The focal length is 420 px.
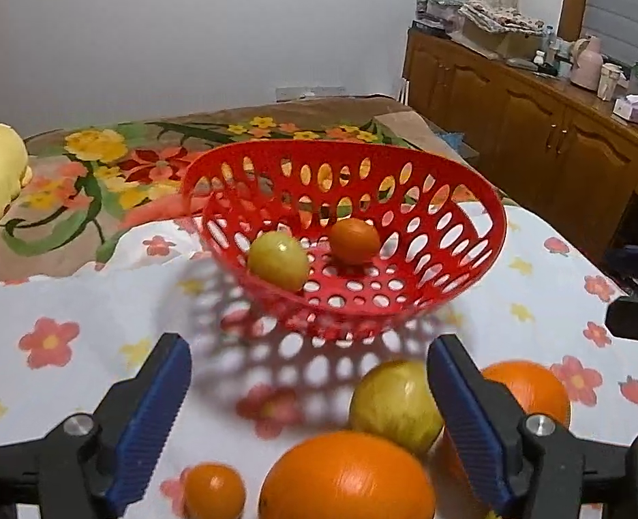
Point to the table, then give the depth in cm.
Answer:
(54, 391), 24.9 cm

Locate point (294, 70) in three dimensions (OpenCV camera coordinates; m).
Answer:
(-0.126, -0.998, 2.062)

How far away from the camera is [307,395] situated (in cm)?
28.3

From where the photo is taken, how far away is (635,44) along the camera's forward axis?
4.223 feet

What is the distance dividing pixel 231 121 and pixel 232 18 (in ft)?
2.833

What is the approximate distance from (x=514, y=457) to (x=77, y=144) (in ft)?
4.336

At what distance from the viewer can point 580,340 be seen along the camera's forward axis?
34.0 cm

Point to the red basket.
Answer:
(477, 214)

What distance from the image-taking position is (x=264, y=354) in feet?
1.006

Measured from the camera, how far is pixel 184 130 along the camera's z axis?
4.007 feet

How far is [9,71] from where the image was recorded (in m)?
1.453

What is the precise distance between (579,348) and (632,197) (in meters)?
1.204

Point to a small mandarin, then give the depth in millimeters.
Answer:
[213,494], 192 millimeters

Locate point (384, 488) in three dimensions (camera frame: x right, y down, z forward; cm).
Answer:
(2.9, 10.0, 16.2)

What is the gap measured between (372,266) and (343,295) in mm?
51

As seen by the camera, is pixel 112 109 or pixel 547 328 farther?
pixel 112 109

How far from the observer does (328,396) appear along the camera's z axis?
0.284 meters

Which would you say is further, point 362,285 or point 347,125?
point 347,125

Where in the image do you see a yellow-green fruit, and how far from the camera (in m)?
(395, 401), 0.222 m

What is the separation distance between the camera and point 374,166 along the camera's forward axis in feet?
1.340

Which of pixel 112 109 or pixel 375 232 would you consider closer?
pixel 375 232
